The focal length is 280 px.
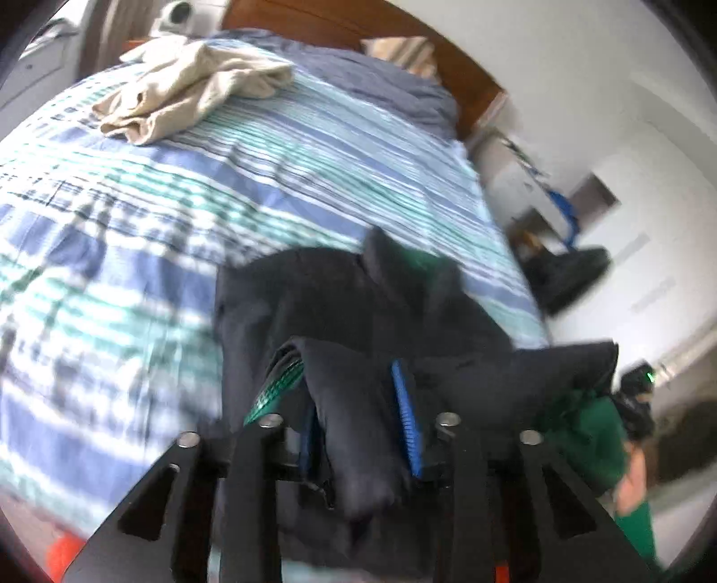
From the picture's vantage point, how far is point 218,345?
232mm

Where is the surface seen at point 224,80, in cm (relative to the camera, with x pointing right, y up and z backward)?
(-28.2, 46.1, -40.5)

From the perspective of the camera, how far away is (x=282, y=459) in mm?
66

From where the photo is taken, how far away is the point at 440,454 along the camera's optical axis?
67mm

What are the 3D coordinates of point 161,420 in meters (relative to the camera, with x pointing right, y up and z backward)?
(-0.160, -0.101, -0.169)

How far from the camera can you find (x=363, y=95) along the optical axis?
3.351 ft

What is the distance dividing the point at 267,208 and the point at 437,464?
380mm

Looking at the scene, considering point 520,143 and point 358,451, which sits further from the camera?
point 520,143

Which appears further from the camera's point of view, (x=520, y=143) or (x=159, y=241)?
(x=520, y=143)

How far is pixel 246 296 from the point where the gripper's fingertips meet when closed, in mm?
164

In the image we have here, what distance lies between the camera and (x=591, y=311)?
1.614m

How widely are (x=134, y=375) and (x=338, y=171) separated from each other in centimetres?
50.1

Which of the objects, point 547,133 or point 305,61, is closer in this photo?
point 305,61

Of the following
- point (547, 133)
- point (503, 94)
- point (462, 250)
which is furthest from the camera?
point (547, 133)

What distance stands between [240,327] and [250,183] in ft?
0.813

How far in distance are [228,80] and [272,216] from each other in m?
0.385

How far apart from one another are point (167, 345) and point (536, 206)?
2.172 metres

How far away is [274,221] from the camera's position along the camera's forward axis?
1.195ft

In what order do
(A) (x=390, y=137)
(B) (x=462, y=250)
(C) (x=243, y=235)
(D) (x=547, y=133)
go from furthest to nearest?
(D) (x=547, y=133) > (A) (x=390, y=137) > (B) (x=462, y=250) > (C) (x=243, y=235)

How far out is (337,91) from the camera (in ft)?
2.918

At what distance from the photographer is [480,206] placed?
930 mm

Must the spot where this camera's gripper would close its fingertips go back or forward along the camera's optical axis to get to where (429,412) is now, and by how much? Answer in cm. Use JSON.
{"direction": "back", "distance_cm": 4.5}

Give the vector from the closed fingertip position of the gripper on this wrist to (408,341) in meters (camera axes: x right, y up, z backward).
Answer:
(0.062, -0.019, -0.198)

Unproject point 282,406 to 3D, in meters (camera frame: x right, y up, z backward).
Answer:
(-0.026, -0.037, -0.087)

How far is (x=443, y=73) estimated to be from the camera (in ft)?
3.894

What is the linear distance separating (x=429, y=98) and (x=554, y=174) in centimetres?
152.2

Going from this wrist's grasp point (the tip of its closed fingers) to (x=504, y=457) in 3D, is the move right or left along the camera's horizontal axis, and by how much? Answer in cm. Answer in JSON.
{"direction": "right", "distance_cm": 4.3}
